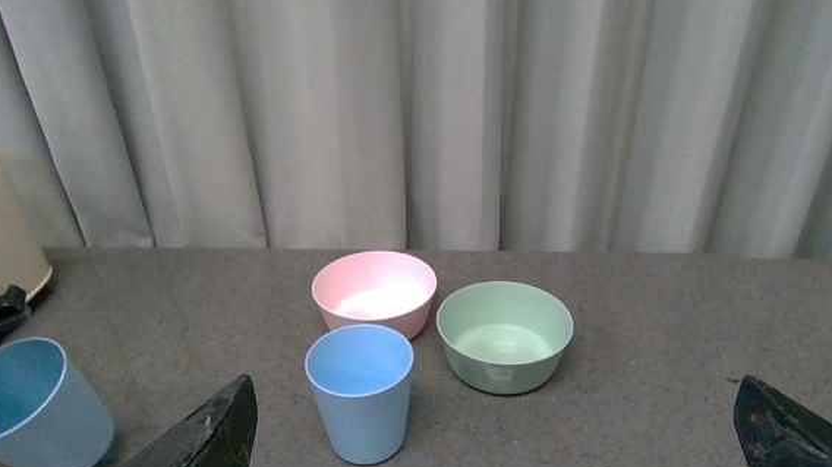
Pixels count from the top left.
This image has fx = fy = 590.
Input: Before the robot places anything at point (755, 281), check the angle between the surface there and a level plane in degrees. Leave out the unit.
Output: 0
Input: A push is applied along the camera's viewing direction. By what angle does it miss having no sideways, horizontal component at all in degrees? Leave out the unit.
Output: 63
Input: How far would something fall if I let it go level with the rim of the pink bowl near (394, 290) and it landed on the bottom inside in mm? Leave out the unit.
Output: 44
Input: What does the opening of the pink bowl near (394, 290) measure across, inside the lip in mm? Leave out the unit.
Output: 116
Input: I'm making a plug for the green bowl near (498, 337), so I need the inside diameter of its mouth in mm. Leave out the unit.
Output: 114
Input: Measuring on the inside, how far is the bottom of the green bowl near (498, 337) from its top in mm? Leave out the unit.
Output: 44
